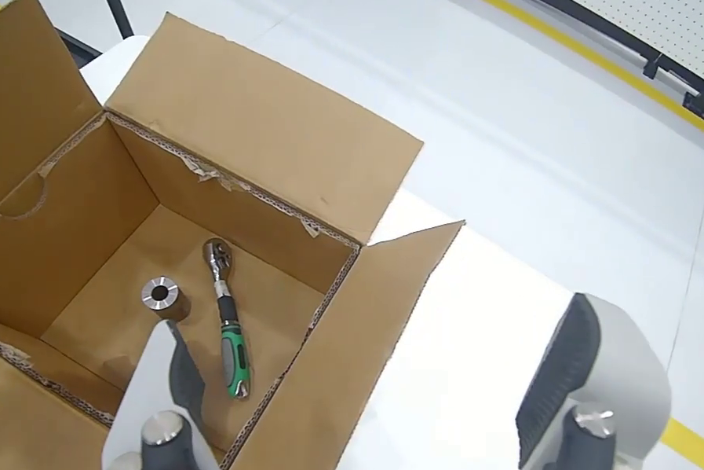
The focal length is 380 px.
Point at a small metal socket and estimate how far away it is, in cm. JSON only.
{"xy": [165, 299], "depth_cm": 40.7}
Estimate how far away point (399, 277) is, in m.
0.27
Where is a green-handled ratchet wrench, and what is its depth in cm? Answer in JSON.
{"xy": [230, 329], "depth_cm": 42.3}
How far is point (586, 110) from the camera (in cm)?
166.5
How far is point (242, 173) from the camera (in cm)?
35.5
